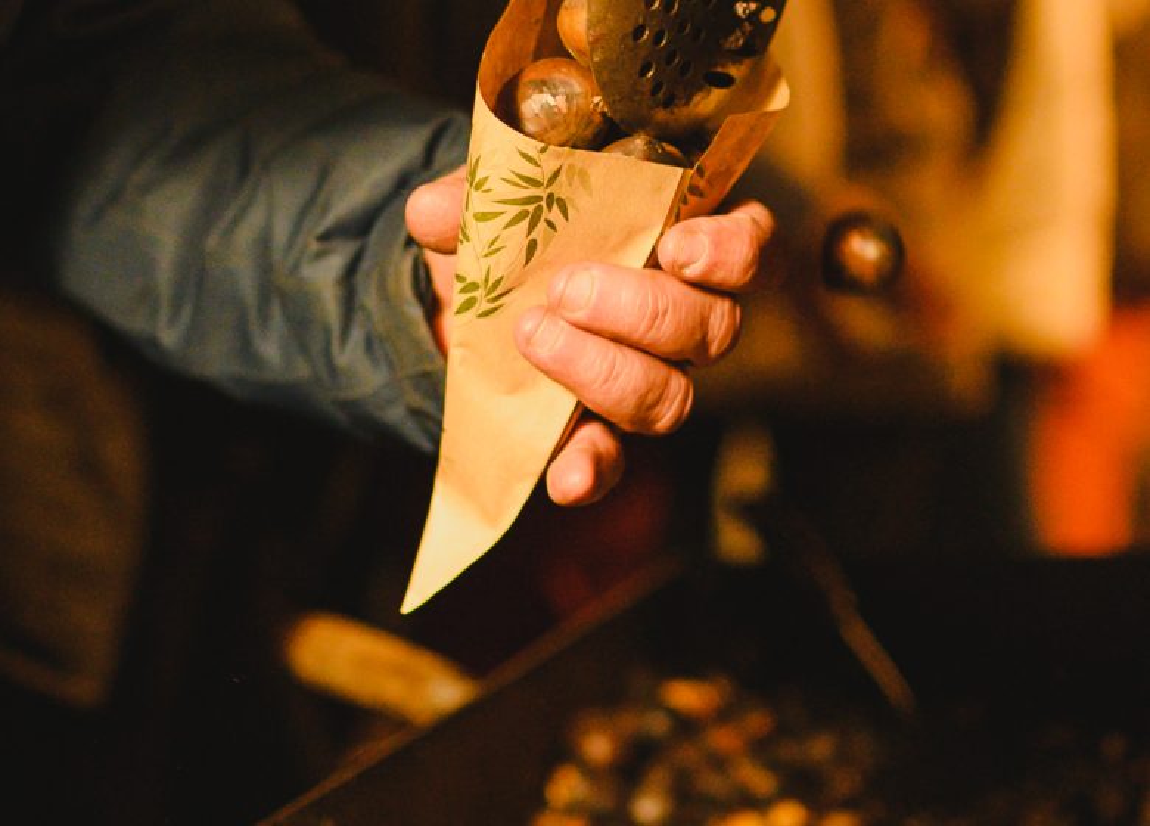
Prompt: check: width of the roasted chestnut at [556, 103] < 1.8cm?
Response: no

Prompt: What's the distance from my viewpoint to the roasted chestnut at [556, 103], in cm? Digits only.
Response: 42.2

